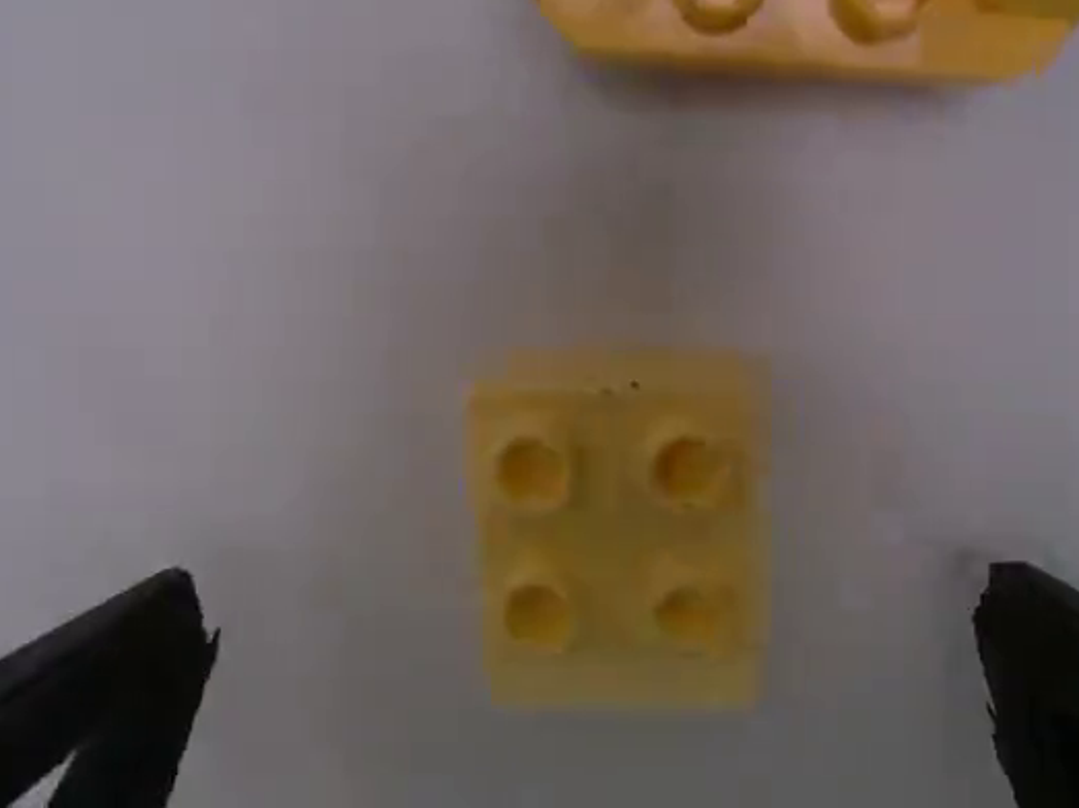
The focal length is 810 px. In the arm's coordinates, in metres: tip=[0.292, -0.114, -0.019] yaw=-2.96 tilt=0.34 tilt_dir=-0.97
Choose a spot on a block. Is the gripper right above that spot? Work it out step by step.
Block: pixel (615, 530)
Where the gripper would land: (595, 613)
Gap right in the image ≈ 0.002 m
Gap up in the image ≈ 0.011 m
Image right, in the arm's axes = (cos(yaw), sin(yaw)) = (cos(-2.96), sin(-2.96)) = (-0.984, -0.181)
Image up, in the arm's axes = (-sin(yaw), cos(yaw)) = (0.181, -0.984)
Move = gap right · image right + gap up · image up = 0.002 · (-0.984, -0.181) + 0.011 · (0.181, -0.984) = (0.000, -0.011) m
Goal = tip + move = (0.292, -0.114) + (0.000, -0.011) = (0.292, -0.125) m
Distance to move = √(0.000² + (-0.011)²) = 0.011 m
Lined up (within 0.02 m)? 0.011 < 0.02, so yes
